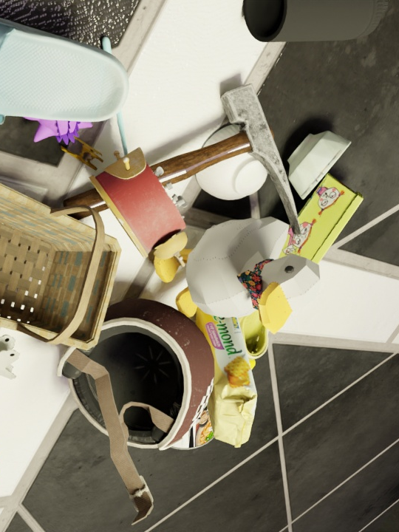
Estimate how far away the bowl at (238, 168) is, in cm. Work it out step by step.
Opposite edges: (216, 129), (253, 194)
True size ≈ 11.0 cm
Size in pixels = √((253 - 216)² + (194 - 129)²) = 75 px
Focal length ≈ 680 px
Depth = focal length · true size / size in pixels = 680 · 11.0 / 75 = 99.7 cm
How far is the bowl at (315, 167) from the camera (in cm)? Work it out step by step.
Opposite edges: (341, 136), (295, 191)
True size ≈ 11.4 cm
Size in pixels = √((341 - 295)² + (191 - 136)²) = 72 px
Depth = focal length · true size / size in pixels = 680 · 11.4 / 72 = 107.7 cm
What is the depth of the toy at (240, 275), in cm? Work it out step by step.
Opposite edges: (184, 275), (319, 275)
True size ≈ 19.8 cm
Size in pixels = 319 - 184 = 135 px
Depth = focal length · true size / size in pixels = 680 · 19.8 / 135 = 99.7 cm
